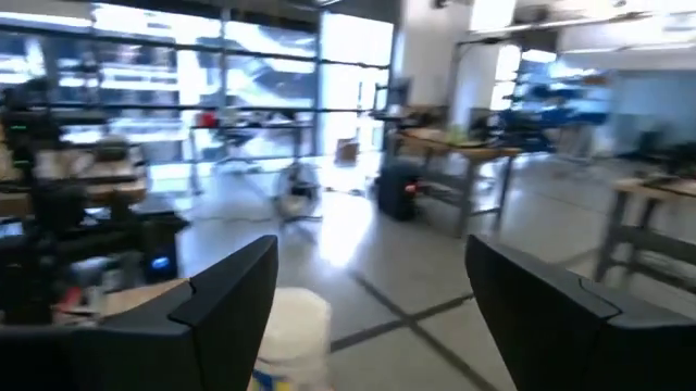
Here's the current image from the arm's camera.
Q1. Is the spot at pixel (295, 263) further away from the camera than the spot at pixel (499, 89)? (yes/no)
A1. No.

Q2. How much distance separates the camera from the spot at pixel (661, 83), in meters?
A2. 4.45 m.

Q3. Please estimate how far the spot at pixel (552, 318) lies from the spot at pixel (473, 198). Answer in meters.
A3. 3.48 m.

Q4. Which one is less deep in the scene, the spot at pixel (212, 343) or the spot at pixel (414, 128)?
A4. The spot at pixel (212, 343).

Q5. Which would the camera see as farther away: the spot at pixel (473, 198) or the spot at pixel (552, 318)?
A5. The spot at pixel (473, 198).

